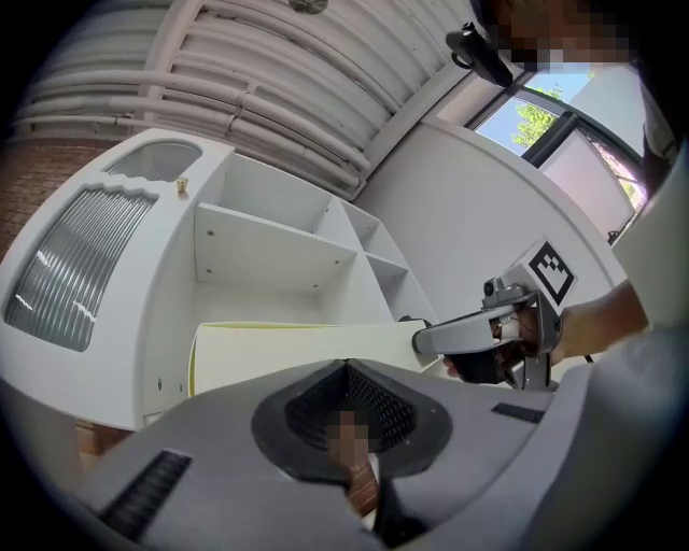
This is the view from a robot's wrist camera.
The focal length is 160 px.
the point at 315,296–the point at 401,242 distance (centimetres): 81.6
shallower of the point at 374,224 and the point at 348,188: point at 374,224
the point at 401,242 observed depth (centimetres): 114.2
